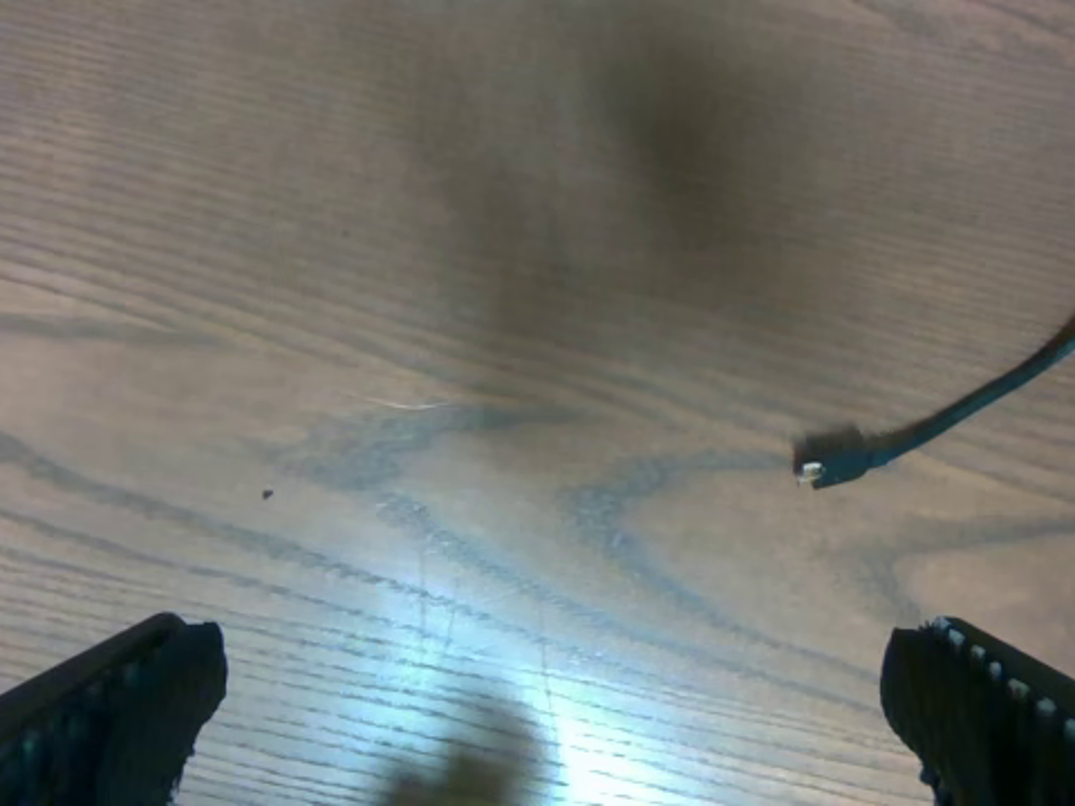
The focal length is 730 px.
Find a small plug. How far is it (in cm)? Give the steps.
Location: (832, 455)
Edges: (793, 468), (869, 449)
Size in pixels = √((869 - 793)² + (468 - 449)²) = 78 px
Physical size ≈ 3.1 cm
Distance = focal length × physical size / size in pixels = 730 × 3.1 / 78 = 29.0 cm
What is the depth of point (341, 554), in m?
0.274
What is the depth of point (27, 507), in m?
0.273
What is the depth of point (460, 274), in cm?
28.4
